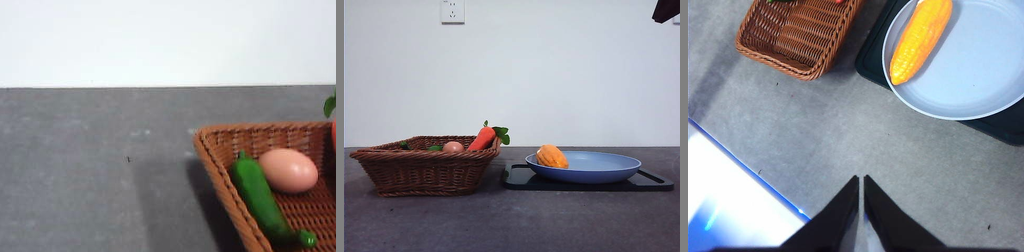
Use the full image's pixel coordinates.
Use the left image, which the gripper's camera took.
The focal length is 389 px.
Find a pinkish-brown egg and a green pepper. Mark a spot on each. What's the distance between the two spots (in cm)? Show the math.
Pinkish-brown egg: pixel (289, 170), depth ≈ 38.0 cm
Green pepper: pixel (264, 200), depth ≈ 34.7 cm
Gap across the image ≈ 4.5 cm
Depth gap = 38.0 - 34.7 = 3.3 cm
Total distance = √(gap across the image² + depth gap²) = √(4.5² + 3.3²) = 5.6 cm
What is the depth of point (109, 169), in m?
0.469
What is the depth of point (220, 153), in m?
0.416
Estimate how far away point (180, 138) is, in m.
0.540
